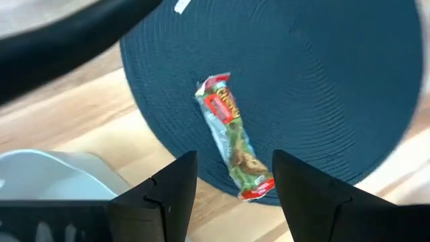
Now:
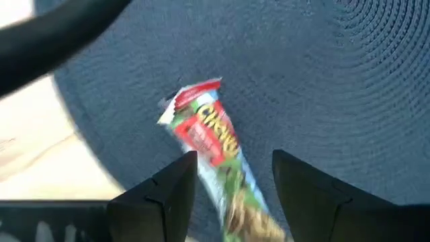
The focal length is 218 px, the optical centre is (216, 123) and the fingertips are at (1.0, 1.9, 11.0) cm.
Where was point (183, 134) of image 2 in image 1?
[209, 103]
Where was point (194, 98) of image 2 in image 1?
[215, 84]
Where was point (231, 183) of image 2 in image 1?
[235, 134]
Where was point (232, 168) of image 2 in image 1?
[236, 123]
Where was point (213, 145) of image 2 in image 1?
[226, 111]
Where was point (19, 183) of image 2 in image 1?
[98, 133]
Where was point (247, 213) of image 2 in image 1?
[244, 156]
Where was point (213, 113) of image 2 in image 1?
[225, 93]
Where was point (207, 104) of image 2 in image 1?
[222, 87]
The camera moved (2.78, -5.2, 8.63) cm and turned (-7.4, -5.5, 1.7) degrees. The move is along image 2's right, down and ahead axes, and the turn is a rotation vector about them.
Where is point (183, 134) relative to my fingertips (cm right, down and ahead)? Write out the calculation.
Same point in image 1: (209, 103)
Lens distortion: small
Corrected for the turn = (209, 103) rotated by (7.4, 5.5, -1.7) degrees = (229, 74)
Shift in y = 74 - 134 = -60 px
Pixels from centre = 74 - 123 = -49 px
Depth = (focal length * move down - pixels from centre * move ahead) / shift = (218 * (-5.2) - (-49) * 8.63) / (-60) = (-1133.6 - (-422.87)) / (-60) = -710.73 / (-60) = 11.8 cm
Right of the camera = (x - centre x) * depth / focal length = (183 - 216) * 11.8 / 218 = -1.8 cm
Down from the camera = (y - centre y) * depth / focal length = (134 - 123) * 11.8 / 218 = 0.6 cm
Offset = (right, down, depth) - fingertips = (-1.8, 0.6, 11.8) - (1.0, 1.9, 11.0) = (-2.8, -1.3, 0.8) cm
Would the fingertips close on that exact spot? maybe
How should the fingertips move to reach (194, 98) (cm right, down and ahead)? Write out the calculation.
Same point in image 1: (215, 84)
Lens distortion: small
Corrected for the turn = (215, 84) rotated by (7.4, 5.5, -1.7) degrees = (235, 54)
Shift in y = 54 - 98 = -44 px
Pixels from centre = 54 - 123 = -69 px
Depth = (focal length * move down - pixels from centre * move ahead) / shift = (218 * (-5.2) - (-69) * 8.63) / (-44) = (-1133.6 - (-595.47)) / (-44) = -538.13 / (-44) = 12.2 cm
Right of the camera = (x - centre x) * depth / focal length = (194 - 216) * 12.2 / 218 = -1.2 cm
Down from the camera = (y - centre y) * depth / focal length = (98 - 123) * 12.2 / 218 = -1.4 cm
Offset = (right, down, depth) - fingertips = (-1.2, -1.4, 12.2) - (1.0, 1.9, 11.0) = (-2.2, -3.3, 1.2) cm
Would the fingertips close on that exact spot? no
